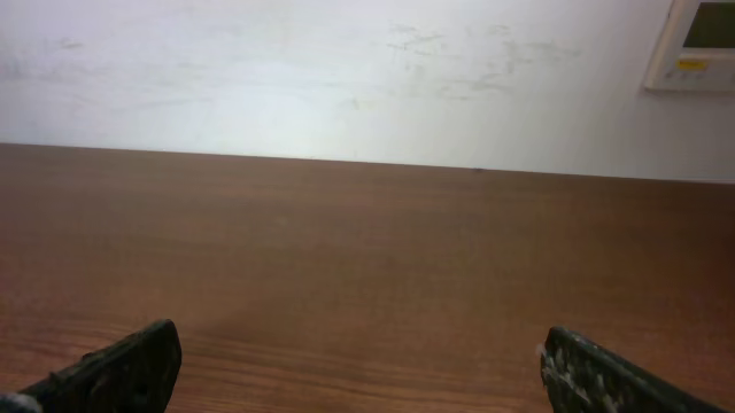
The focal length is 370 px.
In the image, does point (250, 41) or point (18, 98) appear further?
point (18, 98)

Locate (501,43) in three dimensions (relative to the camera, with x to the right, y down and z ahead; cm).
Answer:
(19.3, -23.0, 52.2)

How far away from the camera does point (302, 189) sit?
0.539 meters

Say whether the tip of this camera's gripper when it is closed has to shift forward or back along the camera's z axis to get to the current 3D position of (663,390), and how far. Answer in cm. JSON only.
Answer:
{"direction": "back", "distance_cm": 3.3}

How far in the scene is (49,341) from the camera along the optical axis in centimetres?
29.9

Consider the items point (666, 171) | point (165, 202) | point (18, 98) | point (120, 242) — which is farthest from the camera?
point (18, 98)

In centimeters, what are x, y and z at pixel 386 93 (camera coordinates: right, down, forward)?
(3.4, -17.3, 57.3)

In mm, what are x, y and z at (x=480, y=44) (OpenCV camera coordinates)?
(165, -230, 526)

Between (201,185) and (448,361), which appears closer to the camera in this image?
(448,361)

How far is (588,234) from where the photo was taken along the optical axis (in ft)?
1.482

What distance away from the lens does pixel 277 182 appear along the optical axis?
21.90 inches

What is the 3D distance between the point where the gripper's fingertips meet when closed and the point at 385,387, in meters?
0.201

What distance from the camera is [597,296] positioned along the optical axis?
35.7cm

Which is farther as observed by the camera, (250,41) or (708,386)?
(250,41)

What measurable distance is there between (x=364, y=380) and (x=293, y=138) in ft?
1.450

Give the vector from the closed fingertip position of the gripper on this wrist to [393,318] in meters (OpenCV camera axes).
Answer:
(0.026, 0.064, 0.233)

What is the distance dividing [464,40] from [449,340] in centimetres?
41.5

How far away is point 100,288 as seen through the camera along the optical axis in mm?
353

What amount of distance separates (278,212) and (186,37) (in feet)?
1.045

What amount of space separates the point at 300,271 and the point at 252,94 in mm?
344

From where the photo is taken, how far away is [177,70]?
1.926 ft

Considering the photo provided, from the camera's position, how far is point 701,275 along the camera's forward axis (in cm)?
38.8

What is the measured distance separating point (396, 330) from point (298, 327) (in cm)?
8.4

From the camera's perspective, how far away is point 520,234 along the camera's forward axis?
0.448 m

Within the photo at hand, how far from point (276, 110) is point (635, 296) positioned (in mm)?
533

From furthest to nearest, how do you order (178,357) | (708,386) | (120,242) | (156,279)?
(120,242) > (156,279) > (708,386) > (178,357)

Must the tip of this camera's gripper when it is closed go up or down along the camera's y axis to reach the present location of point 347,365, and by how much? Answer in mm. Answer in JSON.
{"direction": "down", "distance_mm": 88}
